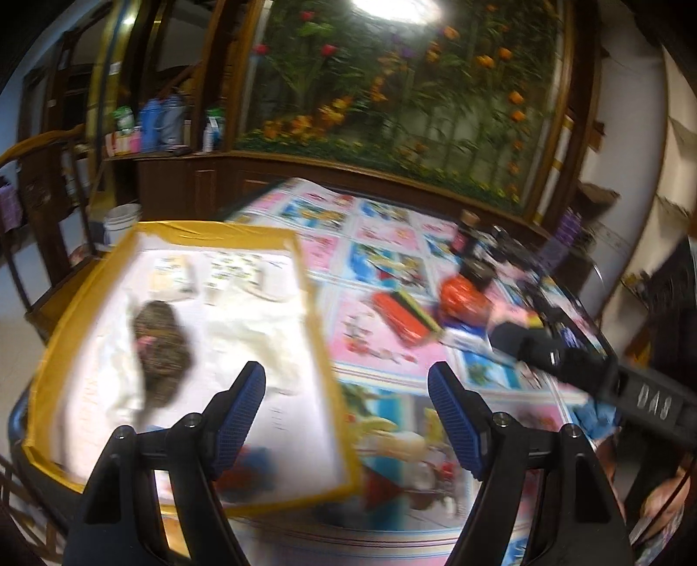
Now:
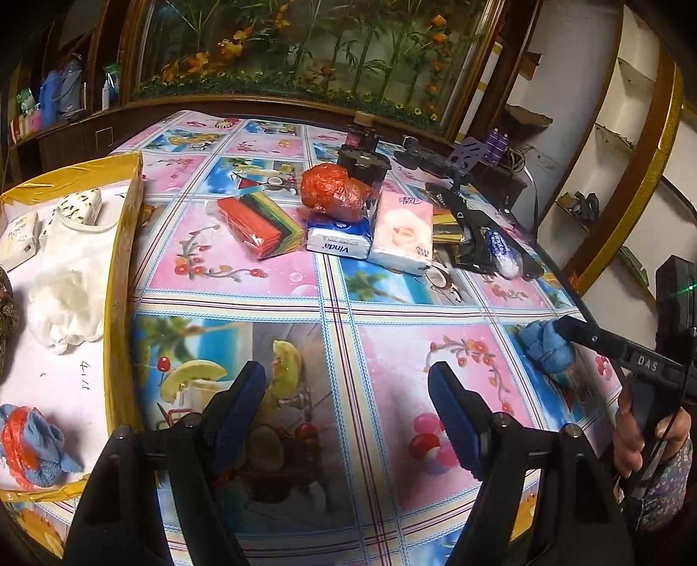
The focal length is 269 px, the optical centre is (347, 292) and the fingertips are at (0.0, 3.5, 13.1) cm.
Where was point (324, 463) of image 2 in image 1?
[455, 487]
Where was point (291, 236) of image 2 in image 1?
[432, 332]
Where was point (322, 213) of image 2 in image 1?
[453, 316]
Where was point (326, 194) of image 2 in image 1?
[459, 304]
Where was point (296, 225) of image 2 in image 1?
[435, 323]
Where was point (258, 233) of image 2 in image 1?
[415, 330]
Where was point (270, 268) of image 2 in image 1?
[417, 355]
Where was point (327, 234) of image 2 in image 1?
[456, 333]
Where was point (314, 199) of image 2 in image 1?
[449, 305]
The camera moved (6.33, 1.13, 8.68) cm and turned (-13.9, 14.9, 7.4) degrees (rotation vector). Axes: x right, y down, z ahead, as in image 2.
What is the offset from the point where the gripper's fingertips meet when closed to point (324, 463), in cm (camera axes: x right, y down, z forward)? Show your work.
In image 1: (455, 487)
Lens distortion: too large to triangulate
Estimated depth ≈ 11.3 cm
Right of the camera ≈ -1.1 cm
Down from the camera ≈ 8.5 cm
Offset = (right, down, depth) − fingertips = (-1.1, 8.5, 11.3) − (0.0, 3.5, 13.1) = (-1.1, 5.0, -1.8) cm
Between the fingers? no
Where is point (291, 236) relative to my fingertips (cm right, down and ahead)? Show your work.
In image 1: (432, 332)
Lens distortion: too large to triangulate
Estimated depth ≈ 20.5 cm
Right of the camera ≈ -4.4 cm
Down from the camera ≈ -4.4 cm
Offset = (right, down, depth) − fingertips = (-4.4, -4.4, 20.5) − (0.0, 3.5, 13.1) = (-4.4, -7.9, 7.4) cm
Between the fingers? no
